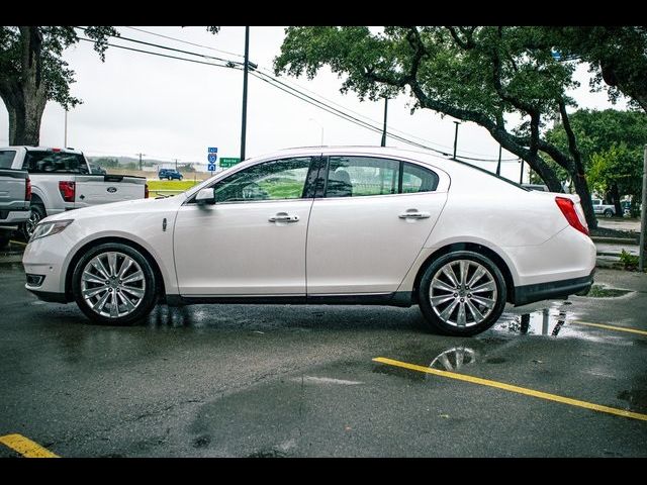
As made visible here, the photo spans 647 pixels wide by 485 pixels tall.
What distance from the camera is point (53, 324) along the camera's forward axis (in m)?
6.23

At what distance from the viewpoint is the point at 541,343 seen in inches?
231

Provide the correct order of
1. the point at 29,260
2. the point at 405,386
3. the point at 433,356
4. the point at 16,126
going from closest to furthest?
the point at 405,386, the point at 433,356, the point at 29,260, the point at 16,126

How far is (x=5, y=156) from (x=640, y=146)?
166ft

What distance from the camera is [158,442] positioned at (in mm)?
3422

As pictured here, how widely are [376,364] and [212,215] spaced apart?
213cm

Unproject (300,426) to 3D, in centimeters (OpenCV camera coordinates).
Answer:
(-13, 104, 365)

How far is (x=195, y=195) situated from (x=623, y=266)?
9.84 metres

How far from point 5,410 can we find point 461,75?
25147 millimetres

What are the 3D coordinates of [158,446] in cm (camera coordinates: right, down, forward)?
(-86, 106, 337)

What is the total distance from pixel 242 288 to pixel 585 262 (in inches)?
128

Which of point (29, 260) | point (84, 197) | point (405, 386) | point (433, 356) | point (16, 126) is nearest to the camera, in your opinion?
point (405, 386)

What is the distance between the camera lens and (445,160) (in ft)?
20.4

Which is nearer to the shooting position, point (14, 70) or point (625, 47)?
point (625, 47)

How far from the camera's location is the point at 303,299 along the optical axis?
19.7 feet

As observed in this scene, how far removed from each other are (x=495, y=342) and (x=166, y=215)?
326cm

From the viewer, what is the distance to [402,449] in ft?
11.0

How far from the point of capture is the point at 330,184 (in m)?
6.09

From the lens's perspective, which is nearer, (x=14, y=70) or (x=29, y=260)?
(x=29, y=260)

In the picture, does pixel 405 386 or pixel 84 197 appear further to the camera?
pixel 84 197

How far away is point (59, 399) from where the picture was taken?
4086 millimetres

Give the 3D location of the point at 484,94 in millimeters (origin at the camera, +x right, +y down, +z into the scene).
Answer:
(6507, -5977, 26125)

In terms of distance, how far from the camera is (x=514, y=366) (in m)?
5.05
